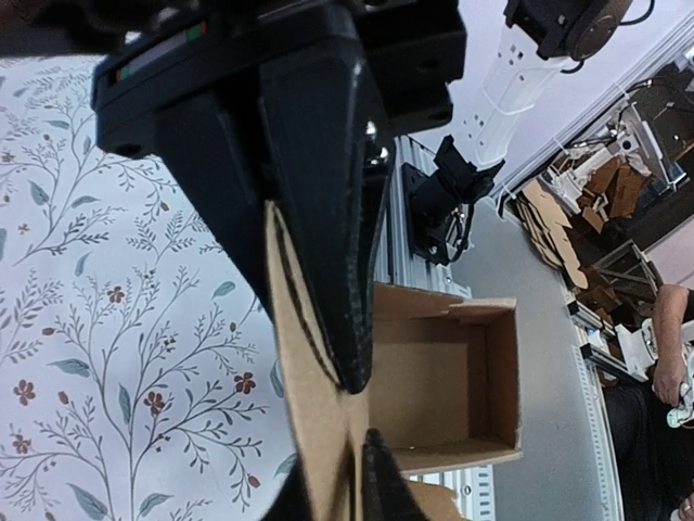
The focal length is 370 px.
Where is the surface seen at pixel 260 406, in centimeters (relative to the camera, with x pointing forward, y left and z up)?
(26.8, 6.5, -11.8)

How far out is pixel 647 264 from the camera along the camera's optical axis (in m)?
2.455

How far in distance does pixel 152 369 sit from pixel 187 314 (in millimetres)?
55

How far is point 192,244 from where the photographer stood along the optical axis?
31.3 cm

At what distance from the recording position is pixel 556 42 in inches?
9.34

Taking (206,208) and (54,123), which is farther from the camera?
(54,123)

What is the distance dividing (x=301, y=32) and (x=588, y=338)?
90.9 cm

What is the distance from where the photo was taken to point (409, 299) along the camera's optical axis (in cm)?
22.7

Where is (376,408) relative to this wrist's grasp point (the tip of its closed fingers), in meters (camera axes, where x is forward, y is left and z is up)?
(0.144, -0.022, -0.052)

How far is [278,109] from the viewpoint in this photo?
0.067 meters

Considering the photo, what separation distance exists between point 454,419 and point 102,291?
0.919 feet

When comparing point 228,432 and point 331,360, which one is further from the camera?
point 228,432

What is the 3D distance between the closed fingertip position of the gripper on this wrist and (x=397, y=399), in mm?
161

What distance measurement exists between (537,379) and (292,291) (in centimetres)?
56.2

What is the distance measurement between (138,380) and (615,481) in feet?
2.624

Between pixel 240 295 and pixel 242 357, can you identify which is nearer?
pixel 242 357

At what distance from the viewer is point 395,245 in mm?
474

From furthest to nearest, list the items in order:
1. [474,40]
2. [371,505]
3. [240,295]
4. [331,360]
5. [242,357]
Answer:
[474,40], [240,295], [242,357], [331,360], [371,505]

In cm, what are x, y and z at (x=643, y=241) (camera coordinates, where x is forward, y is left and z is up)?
(287.7, -300.8, 13.1)

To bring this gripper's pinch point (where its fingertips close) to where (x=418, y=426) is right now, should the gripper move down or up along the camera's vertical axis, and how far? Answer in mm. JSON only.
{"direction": "down", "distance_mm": 68}

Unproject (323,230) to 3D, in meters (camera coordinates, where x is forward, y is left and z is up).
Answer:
(0.075, 0.004, 0.005)

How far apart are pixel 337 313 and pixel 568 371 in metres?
0.679

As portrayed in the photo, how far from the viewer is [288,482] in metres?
0.068

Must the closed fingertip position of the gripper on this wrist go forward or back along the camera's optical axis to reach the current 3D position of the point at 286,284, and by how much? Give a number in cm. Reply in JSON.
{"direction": "back", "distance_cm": 2.1}

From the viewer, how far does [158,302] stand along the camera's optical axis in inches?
10.50

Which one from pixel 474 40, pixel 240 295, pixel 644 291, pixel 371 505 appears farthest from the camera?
pixel 644 291

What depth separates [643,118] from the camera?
0.517 m
